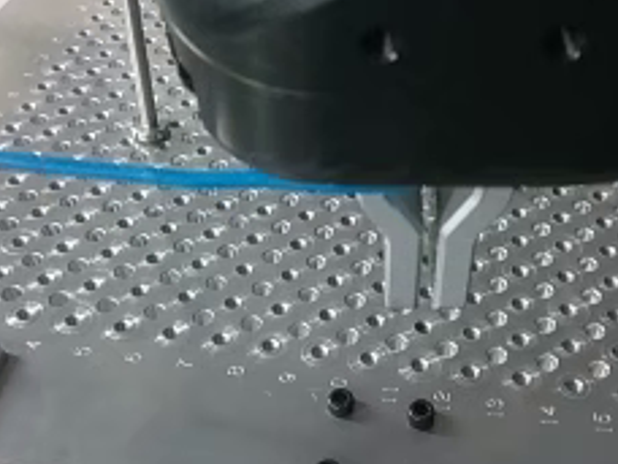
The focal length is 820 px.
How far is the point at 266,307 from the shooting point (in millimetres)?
345

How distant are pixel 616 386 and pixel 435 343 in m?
0.072

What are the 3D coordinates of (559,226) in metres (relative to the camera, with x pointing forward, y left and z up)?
(0.383, -0.118, 0.003)

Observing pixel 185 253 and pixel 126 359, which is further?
pixel 185 253

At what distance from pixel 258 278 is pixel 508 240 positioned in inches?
4.57

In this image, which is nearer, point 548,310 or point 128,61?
point 548,310

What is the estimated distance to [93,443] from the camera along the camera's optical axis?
297 millimetres

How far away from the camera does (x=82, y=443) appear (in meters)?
0.297

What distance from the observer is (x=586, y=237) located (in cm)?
38.1

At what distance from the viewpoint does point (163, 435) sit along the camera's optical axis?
29.9 cm

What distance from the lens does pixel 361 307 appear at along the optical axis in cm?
34.5

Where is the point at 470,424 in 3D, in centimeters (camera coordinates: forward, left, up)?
(30.1, -6.0, -7.1)

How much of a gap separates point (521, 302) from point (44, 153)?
24.5 centimetres

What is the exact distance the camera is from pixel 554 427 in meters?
0.300

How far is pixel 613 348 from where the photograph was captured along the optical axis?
0.329 m

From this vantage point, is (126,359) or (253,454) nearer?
(253,454)
